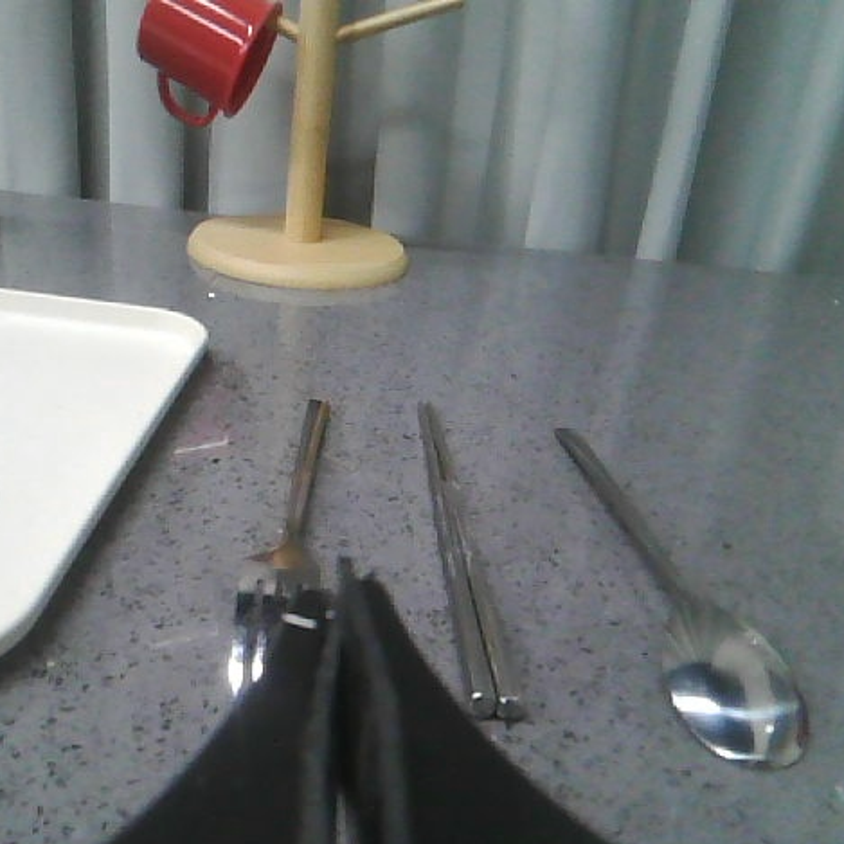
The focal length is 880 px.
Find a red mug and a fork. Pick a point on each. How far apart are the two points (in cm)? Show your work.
Red mug: at (209, 45), depth ≈ 53.5 cm
Fork: at (272, 576), depth ≈ 26.4 cm
Difference in the image plane ≈ 27.4 cm
Depth difference = 53.5 - 26.4 = 27.1 cm
Distance = √(difference in the image plane² + depth difference²) = √(27.4² + 27.1²) = 38.5 cm
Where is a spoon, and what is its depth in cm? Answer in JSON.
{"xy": [733, 691], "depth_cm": 24.1}
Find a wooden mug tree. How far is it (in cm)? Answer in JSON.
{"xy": [292, 251], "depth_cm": 57.7}
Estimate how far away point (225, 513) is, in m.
0.304
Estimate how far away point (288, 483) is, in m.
0.328
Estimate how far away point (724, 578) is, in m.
0.297
